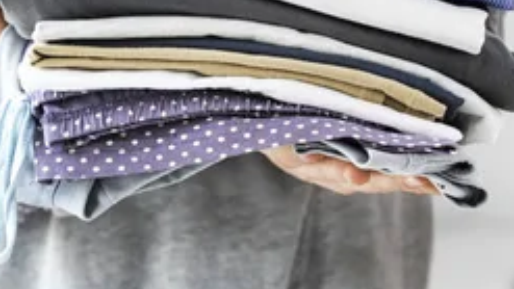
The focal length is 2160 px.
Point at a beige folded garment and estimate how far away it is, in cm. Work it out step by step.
Position in the image: (240, 69)
Endpoints: (32, 44), (444, 107)
Size in the image = √((444 - 32)² + (107 - 44)²) = 417 px
Physical size ≈ 22.9 cm
Distance = focal length · physical size / size in the image = 2160 · 22.9 / 417 = 118.6 cm
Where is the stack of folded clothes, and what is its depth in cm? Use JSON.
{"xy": [238, 23], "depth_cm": 117.9}
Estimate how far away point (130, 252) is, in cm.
137.3
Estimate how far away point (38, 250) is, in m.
1.381
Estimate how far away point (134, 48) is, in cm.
118.6
